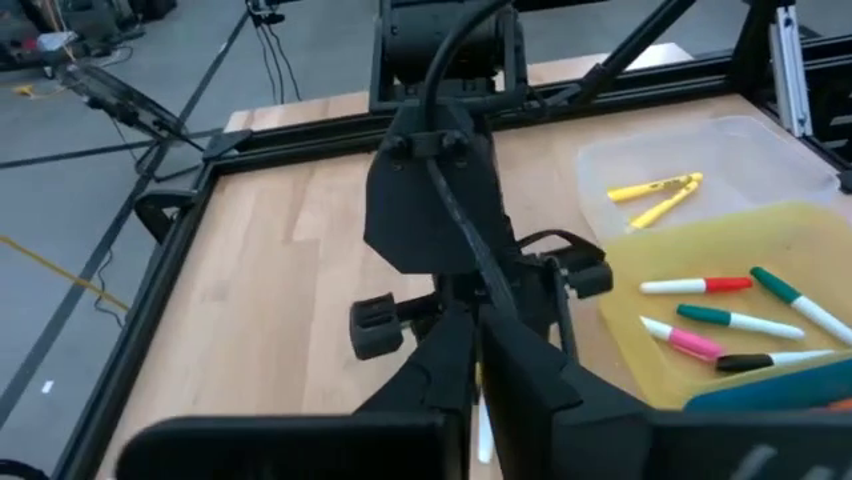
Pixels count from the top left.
**If someone looks at a mirrored copy of this photo, which side, left or right, should they search for the teal cap located at x=782, y=291?**
Left

**If the teal cap located at x=782, y=291 slid a bit rightward in the camera's view, would the room between it and the gripper become larger or smaller?**
Larger

